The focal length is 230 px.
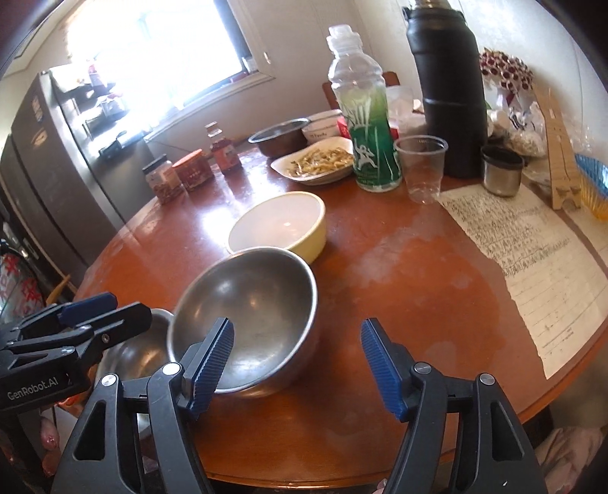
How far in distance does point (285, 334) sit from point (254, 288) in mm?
47

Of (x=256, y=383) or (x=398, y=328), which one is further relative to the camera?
(x=398, y=328)

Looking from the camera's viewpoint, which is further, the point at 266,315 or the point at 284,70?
the point at 284,70

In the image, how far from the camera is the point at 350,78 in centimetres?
20.5

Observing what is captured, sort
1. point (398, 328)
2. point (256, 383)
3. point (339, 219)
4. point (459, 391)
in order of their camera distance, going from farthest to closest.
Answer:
point (339, 219) > point (398, 328) > point (256, 383) > point (459, 391)

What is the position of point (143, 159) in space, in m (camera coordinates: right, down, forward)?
(-0.982, -0.633, 1.132)

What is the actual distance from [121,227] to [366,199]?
1.16 m

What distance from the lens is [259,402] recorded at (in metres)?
0.16

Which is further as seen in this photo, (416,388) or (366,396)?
(366,396)

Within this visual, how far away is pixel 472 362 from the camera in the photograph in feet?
0.41

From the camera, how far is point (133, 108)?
0.86 metres

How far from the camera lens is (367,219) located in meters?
0.28

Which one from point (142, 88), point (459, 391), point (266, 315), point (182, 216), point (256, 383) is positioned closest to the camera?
point (459, 391)

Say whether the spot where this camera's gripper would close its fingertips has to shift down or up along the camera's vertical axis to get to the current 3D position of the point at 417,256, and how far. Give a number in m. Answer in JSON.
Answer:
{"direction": "up", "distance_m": 0.040}

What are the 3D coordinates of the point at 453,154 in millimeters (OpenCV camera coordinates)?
(218, -149, 255)

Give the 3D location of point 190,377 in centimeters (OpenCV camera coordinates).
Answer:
(-3.9, 4.1, 6.9)

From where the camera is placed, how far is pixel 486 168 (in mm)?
218

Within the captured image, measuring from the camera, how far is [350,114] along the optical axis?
0.24 metres

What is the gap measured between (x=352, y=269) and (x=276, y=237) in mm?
108

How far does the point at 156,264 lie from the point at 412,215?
0.42m

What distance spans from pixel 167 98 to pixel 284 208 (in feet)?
5.01

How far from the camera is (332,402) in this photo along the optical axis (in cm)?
14.4

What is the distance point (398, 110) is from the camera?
295 mm

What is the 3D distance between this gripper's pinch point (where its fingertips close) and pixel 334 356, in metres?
0.06

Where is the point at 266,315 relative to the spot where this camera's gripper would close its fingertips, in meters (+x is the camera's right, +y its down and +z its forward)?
(-0.029, 0.010, 0.061)

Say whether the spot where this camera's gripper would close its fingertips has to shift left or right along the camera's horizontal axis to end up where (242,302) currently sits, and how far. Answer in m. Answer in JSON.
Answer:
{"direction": "left", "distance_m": 0.051}

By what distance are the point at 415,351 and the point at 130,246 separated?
0.65 meters
